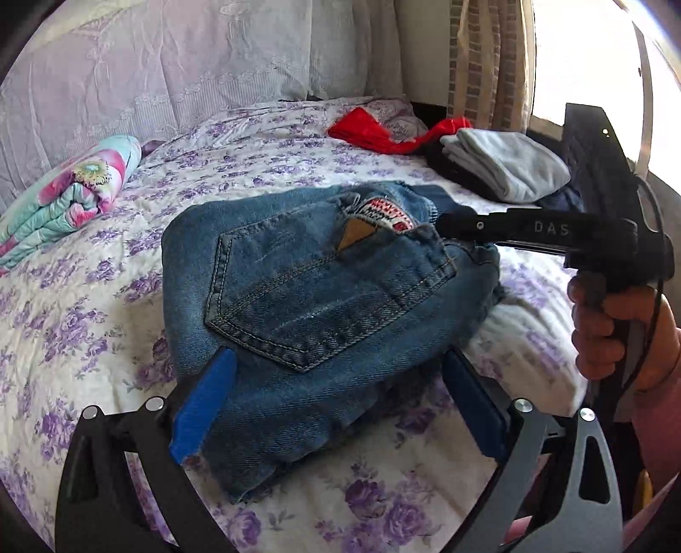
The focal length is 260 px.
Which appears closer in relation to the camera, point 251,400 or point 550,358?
point 251,400

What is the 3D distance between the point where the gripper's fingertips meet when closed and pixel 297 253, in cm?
6.0

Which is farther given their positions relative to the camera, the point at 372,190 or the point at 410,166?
the point at 410,166

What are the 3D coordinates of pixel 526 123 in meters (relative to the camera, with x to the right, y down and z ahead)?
(0.634, -0.528, 0.593)

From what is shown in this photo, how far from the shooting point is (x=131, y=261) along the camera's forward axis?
22.3 cm

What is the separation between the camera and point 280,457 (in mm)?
87

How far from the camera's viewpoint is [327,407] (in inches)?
3.90

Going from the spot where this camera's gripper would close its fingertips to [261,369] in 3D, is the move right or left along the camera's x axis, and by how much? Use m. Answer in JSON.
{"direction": "left", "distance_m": 0.035}

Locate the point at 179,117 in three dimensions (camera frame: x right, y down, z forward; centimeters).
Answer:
(-49.2, -50.2, 58.4)

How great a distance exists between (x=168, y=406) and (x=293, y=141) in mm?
701

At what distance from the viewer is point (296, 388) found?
0.337 feet

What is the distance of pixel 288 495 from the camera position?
0.086 m

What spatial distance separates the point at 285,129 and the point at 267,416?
2.482 feet

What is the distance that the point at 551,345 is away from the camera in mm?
147

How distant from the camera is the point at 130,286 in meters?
0.194

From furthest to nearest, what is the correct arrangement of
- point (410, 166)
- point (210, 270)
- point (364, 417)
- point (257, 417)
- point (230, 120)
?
point (230, 120)
point (410, 166)
point (210, 270)
point (364, 417)
point (257, 417)

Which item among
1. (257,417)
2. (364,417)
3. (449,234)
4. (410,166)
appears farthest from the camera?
(410,166)

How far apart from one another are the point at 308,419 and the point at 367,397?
28 mm

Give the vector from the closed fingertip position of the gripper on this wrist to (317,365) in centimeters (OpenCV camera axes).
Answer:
(-0.9, 0.3, -2.1)

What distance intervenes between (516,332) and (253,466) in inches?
7.32

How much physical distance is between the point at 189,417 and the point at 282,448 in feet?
0.136

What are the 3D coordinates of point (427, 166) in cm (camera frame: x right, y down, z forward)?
(20.5, -26.2, 54.2)

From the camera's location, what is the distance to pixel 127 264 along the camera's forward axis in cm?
21.8

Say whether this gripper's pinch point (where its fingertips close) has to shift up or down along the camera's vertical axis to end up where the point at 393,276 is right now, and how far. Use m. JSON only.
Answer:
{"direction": "up", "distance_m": 0.036}

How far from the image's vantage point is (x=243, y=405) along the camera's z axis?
0.313 ft

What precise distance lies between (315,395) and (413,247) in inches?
3.55

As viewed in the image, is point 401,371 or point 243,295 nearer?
point 401,371
